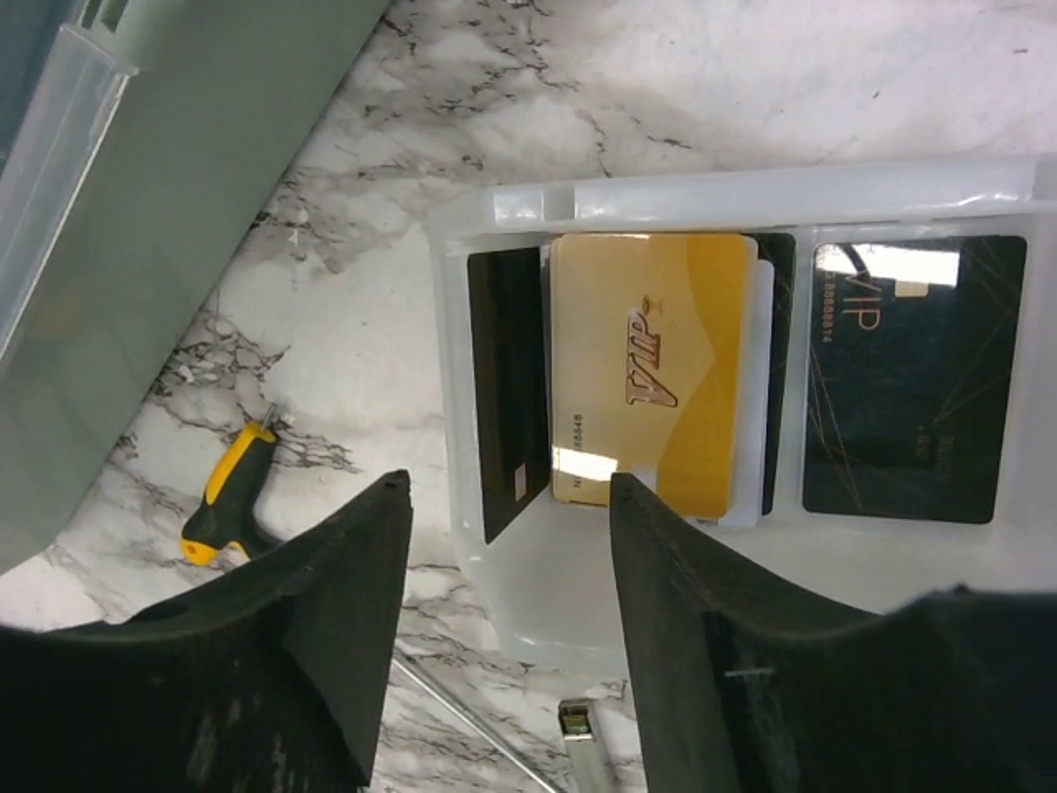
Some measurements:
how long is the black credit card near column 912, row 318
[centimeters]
8.4 cm
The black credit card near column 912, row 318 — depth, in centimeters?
18.7 cm
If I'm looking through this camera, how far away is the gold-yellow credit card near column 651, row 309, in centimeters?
19.1 cm
